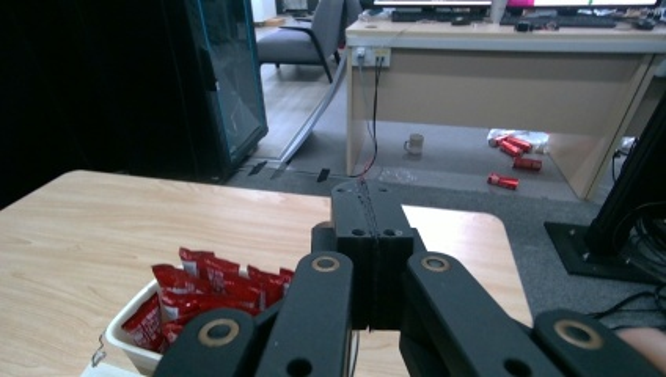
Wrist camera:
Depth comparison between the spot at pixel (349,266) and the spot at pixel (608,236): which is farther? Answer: the spot at pixel (608,236)
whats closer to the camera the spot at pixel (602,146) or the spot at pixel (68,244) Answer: the spot at pixel (68,244)
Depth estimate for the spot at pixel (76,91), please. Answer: 1.3 m
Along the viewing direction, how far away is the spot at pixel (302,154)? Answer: 2.0 m
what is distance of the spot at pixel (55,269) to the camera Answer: 0.4 m
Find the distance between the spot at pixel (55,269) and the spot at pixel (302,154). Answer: 1.6 m
